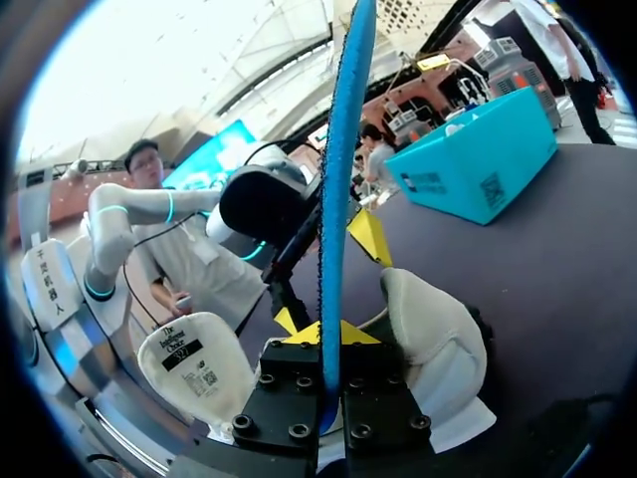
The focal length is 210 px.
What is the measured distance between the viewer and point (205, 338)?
0.11 metres

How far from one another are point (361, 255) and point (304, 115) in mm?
6702

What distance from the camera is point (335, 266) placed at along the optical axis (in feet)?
0.21

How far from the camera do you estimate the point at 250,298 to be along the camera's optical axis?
2.705ft

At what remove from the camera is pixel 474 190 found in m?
0.24

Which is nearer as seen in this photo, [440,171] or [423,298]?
[423,298]

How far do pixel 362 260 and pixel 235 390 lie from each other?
38.4 cm

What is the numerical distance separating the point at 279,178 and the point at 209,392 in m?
0.20

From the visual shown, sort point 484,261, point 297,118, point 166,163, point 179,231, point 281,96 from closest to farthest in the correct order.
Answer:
point 484,261, point 179,231, point 166,163, point 281,96, point 297,118

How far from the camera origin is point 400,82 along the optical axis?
4972mm

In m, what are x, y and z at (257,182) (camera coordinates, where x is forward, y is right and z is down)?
(0.181, -0.070, -0.058)

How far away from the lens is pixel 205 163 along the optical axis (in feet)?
4.17

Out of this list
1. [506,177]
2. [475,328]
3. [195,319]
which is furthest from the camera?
[506,177]

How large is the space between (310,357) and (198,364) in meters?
0.10

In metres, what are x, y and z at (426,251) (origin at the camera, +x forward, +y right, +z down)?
(0.316, 0.152, 0.011)

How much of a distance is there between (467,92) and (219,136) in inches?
204.84

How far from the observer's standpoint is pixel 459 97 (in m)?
3.94

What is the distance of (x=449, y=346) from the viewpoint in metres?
0.07

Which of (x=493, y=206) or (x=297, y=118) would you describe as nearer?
(x=493, y=206)

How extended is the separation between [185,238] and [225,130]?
1004 mm

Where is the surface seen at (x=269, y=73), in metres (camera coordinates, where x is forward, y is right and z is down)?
(3.993, -1.679, -4.558)

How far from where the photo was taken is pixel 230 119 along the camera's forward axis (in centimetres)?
461.0

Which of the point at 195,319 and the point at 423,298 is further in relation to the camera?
the point at 195,319
